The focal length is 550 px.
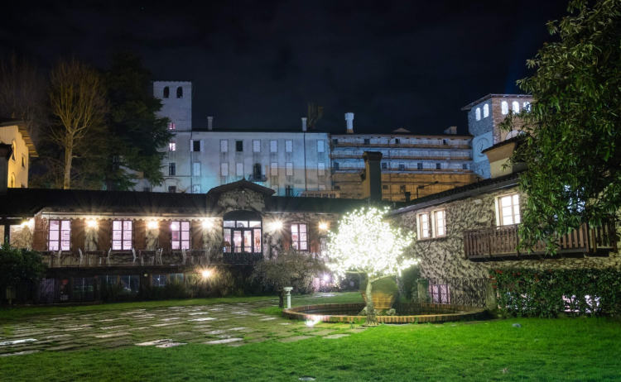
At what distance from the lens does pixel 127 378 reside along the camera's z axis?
26.6ft

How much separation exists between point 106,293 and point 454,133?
61.3 metres

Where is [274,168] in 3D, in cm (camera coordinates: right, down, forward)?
(-425, -269, 6469)

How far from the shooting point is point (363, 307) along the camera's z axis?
1919 centimetres

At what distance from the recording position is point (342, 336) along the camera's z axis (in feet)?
40.2

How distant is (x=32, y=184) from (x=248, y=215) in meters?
18.2

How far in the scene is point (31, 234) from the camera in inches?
1061

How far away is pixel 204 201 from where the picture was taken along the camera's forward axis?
3170cm

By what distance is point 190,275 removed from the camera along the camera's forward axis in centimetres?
2866

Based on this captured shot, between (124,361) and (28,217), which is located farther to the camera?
(28,217)

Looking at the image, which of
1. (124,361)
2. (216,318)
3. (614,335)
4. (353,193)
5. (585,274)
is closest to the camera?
(124,361)

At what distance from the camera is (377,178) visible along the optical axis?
3416 centimetres

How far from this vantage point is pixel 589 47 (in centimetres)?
895

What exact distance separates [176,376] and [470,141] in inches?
2836

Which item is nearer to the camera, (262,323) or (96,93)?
(262,323)

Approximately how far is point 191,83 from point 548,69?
194 ft

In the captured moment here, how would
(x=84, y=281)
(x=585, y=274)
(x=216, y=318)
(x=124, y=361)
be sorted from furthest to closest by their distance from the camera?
(x=84, y=281) → (x=216, y=318) → (x=585, y=274) → (x=124, y=361)

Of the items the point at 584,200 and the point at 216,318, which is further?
the point at 216,318

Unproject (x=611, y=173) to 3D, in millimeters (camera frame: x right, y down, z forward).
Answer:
(5584, -330, 10164)

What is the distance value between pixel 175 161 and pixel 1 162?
3573cm

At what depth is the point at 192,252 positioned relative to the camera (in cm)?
3030

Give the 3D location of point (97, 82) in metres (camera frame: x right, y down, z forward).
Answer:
(-15.24, -7.78, 39.16)

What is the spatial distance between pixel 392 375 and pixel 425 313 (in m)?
10.1
